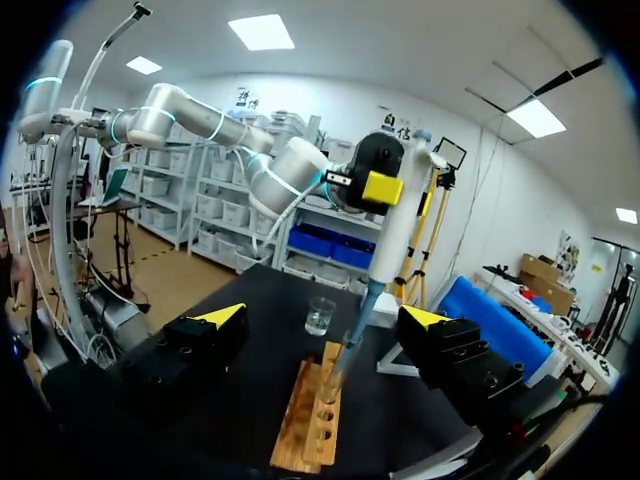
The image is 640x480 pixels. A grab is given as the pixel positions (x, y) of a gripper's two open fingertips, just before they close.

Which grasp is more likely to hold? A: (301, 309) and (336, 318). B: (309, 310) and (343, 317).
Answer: A

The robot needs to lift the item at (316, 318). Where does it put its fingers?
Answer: [[302, 308], [336, 317]]

